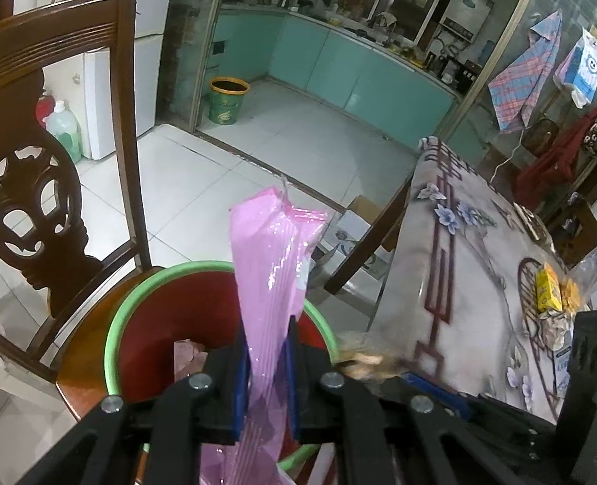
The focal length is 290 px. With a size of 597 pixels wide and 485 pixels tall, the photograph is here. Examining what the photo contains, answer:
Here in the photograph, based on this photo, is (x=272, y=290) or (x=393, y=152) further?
(x=393, y=152)

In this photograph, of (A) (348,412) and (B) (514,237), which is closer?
(A) (348,412)

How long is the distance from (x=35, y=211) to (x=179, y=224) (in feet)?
3.01

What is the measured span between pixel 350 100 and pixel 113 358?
2.69 m

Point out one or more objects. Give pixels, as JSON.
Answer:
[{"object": "chair", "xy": [12, 177]}]

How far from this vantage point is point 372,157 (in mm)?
2139

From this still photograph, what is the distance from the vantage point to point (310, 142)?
1.94m

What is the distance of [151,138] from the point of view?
1.44 m

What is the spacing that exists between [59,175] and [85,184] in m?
1.10

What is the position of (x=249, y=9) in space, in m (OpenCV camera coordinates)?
(-0.291, -1.640, 1.532)

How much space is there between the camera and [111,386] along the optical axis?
0.20m

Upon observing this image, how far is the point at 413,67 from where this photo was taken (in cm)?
200.7

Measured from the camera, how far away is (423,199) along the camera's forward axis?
466 millimetres

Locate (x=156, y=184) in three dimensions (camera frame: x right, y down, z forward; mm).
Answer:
(-671, -282, 1249)

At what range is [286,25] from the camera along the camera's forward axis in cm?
210.1

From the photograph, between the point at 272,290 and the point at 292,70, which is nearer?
the point at 272,290

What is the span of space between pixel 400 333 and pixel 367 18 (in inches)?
122.49

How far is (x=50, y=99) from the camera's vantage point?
0.93m
